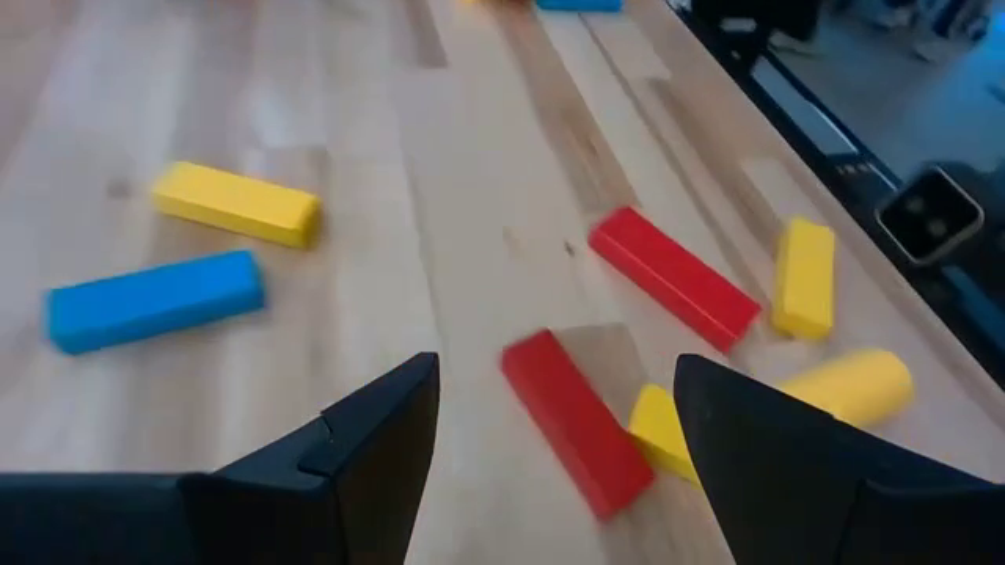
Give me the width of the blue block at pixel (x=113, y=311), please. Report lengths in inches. I'd say 1.1 in.
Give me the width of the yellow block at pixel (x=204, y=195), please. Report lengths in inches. I'd say 1.1 in.
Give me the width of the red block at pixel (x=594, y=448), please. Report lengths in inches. I'd say 1.0 in.
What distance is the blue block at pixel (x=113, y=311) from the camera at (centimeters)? I'd say 19.8 cm.
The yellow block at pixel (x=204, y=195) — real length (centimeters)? My estimate is 7.7 cm.
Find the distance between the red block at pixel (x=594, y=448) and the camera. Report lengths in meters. 0.194 m, roughly.
